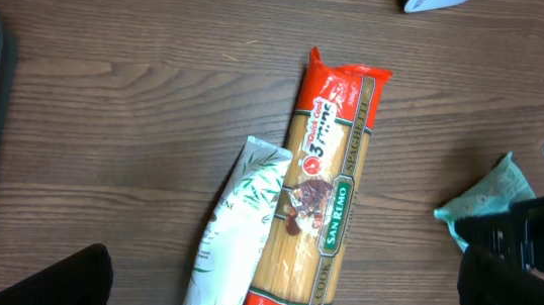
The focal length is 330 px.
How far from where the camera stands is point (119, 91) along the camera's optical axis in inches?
13.01

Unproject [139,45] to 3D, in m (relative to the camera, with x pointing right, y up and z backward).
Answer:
(-0.135, 0.108, -0.334)

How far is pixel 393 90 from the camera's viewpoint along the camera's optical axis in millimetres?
367

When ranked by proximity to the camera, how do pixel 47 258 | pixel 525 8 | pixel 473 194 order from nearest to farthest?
pixel 47 258 < pixel 473 194 < pixel 525 8

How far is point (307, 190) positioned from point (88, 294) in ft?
0.804

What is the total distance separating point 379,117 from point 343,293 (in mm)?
196

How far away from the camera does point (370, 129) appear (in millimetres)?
331

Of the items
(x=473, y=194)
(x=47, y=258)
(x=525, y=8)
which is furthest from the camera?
(x=525, y=8)

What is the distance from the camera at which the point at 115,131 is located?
32.8 centimetres

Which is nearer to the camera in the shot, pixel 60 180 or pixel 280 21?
pixel 60 180

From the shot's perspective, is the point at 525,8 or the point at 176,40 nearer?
the point at 176,40

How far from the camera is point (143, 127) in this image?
1.088 ft

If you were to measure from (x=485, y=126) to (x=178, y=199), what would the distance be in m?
0.360

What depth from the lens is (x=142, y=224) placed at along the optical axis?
32.8 centimetres

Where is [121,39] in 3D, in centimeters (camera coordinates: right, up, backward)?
(-15.2, 11.4, -33.3)

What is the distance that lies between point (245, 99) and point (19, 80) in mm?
218

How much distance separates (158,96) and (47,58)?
0.367ft

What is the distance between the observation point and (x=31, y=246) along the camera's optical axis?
315mm

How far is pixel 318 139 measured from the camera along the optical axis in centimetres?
31.6

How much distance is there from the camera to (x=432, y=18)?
37.7 cm

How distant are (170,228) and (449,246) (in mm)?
308

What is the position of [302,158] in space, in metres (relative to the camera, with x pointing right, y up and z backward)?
(0.030, -0.005, -0.318)

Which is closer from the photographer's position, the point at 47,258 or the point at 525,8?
the point at 47,258
